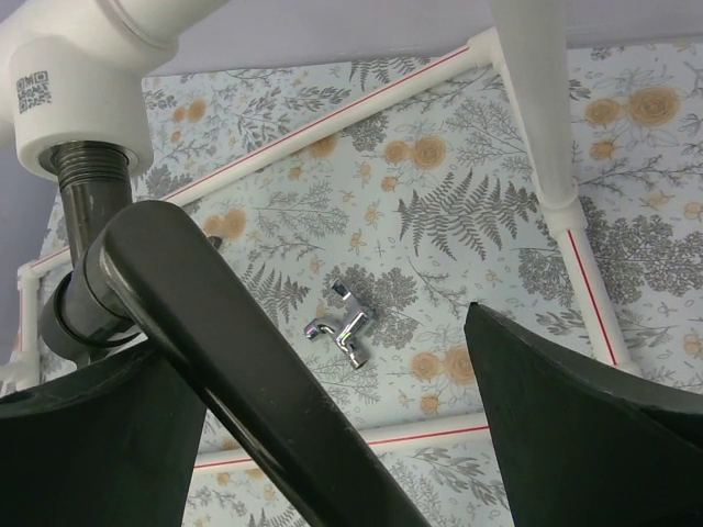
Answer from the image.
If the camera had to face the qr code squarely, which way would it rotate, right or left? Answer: left
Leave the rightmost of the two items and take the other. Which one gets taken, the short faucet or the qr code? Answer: the qr code
